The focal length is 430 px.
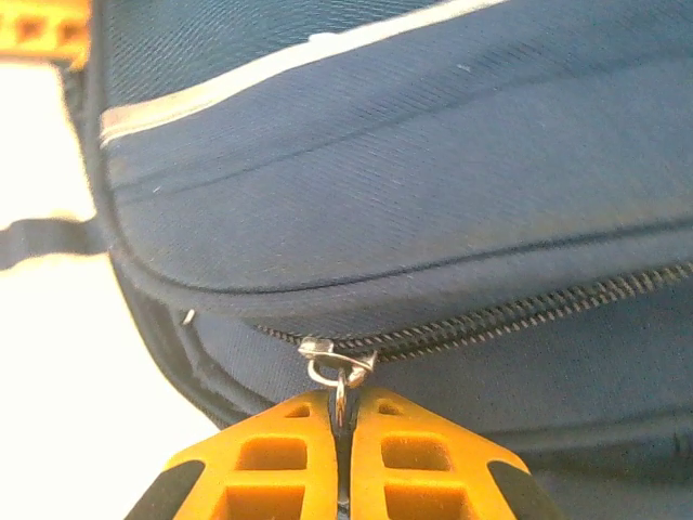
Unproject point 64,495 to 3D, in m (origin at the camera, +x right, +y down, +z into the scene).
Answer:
(-0.145, 0.124, 0.220)

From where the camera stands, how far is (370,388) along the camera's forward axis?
3.55 inches

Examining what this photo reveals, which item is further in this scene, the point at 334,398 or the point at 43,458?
the point at 43,458

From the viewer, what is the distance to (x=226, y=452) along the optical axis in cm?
6.6

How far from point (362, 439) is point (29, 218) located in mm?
253

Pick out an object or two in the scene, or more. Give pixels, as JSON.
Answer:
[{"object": "closed zip", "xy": [520, 314]}]

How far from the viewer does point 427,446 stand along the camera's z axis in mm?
71

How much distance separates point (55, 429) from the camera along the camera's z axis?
0.225m

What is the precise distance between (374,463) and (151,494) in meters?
0.031

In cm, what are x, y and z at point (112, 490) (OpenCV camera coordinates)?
(-11.7, 11.7, 21.3)

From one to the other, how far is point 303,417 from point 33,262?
232 mm

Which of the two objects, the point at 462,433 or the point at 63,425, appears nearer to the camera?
the point at 462,433

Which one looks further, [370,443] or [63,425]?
[63,425]

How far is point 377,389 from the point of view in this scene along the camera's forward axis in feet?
0.294

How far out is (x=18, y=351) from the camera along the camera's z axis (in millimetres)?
235

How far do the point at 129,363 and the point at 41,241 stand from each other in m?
0.090

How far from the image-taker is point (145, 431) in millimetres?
209

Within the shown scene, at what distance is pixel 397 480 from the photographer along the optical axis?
59mm
